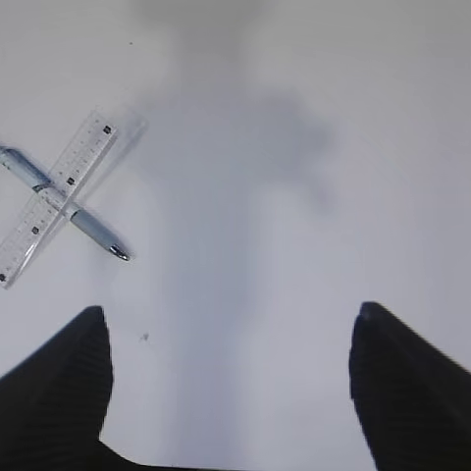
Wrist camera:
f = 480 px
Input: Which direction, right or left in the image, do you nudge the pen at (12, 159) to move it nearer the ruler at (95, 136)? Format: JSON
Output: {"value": "right"}
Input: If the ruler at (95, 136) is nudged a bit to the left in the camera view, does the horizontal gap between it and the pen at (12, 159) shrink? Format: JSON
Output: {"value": "yes"}
